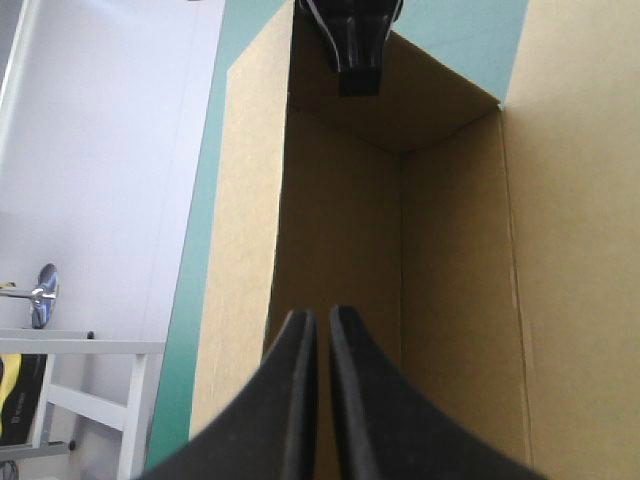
Query: Relative to the camera, is point x=310, y=400 farther off than point x=416, y=421? Yes or no?
Result: yes
Query: Could you estimate how far point x=345, y=388 is from the camera in metres?
Result: 0.083m
Query: Work out how far point x=264, y=414 is from the camera's viewpoint. (Unit: metres)
Result: 0.074m
Query: How far does point x=388, y=403 sit from point x=348, y=435 in metres?
Result: 0.008m
Query: Find the distance between point x=264, y=414 and point x=345, y=388. (Unit: metres)
Result: 0.016m
Query: What depth does the camera see point x=348, y=435 at in metres?
Result: 0.075m
Query: Under 0.041m from the camera, point x=388, y=403? Yes or no?
Result: no
Query: Compute the norm of the vector from point x=310, y=400 to point x=367, y=394. (Unit: metres)
Result: 0.017m
